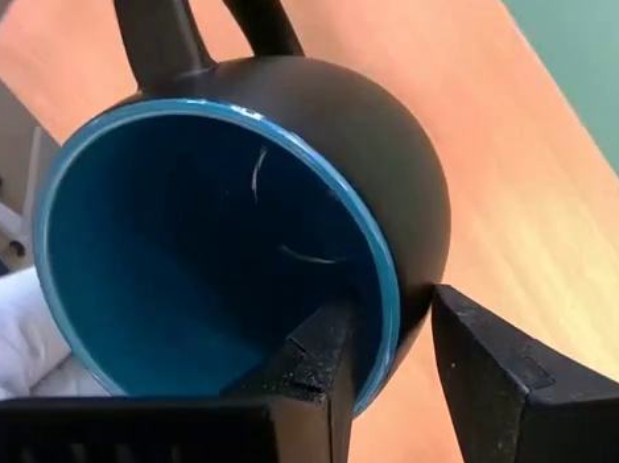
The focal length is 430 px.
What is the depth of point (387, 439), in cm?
23.2
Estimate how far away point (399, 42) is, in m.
0.168
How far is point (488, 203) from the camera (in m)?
0.183
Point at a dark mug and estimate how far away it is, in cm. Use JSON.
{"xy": [244, 197], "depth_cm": 14.7}
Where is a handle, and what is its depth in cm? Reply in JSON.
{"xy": [160, 33], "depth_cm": 9.5}
